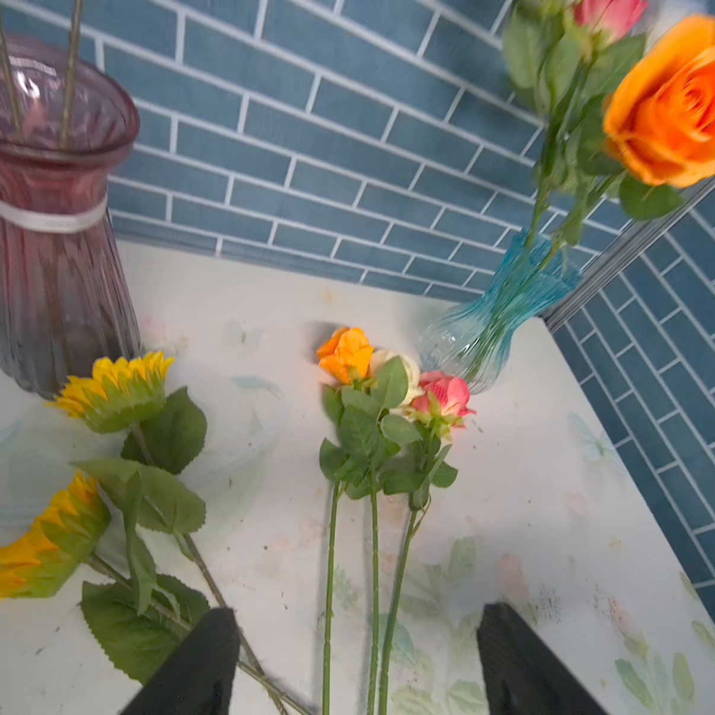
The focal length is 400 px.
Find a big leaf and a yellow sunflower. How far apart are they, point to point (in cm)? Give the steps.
Big leaf: at (177, 428), depth ~ 34.2 cm
Yellow sunflower: at (114, 398), depth ~ 30.6 cm
Difference across the image ~ 4.1 cm
Depth difference = 34.2 - 30.6 = 3.6 cm
Straight-line distance = sqrt(difference across the image**2 + depth difference**2) = sqrt(4.1**2 + 3.6**2) = 5.5 cm
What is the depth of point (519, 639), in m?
0.077
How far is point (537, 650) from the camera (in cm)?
7.5
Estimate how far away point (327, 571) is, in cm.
34.9
